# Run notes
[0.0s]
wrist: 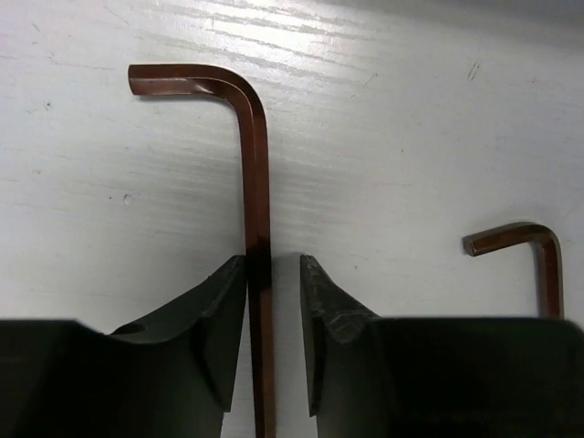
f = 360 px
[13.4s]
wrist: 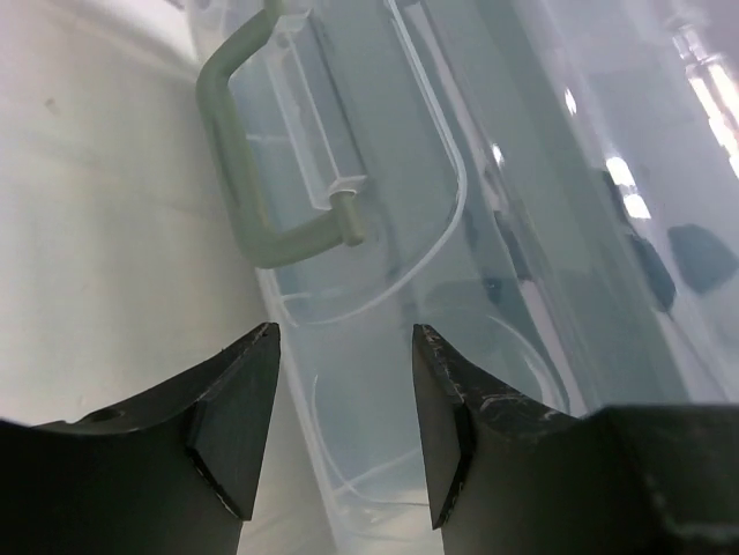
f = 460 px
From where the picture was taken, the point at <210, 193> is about 36.6 centimeters away.
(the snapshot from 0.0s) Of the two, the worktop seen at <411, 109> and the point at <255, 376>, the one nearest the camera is the worktop seen at <411, 109>.
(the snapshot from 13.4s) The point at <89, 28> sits 31.6 centimeters from the camera.
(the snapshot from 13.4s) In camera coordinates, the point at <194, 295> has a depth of 31.2 centimeters.
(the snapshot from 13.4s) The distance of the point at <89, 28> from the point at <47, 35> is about 3.9 centimeters.
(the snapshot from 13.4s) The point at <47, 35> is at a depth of 28.4 centimeters.
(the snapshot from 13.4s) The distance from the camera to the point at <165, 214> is 31.6 centimeters.
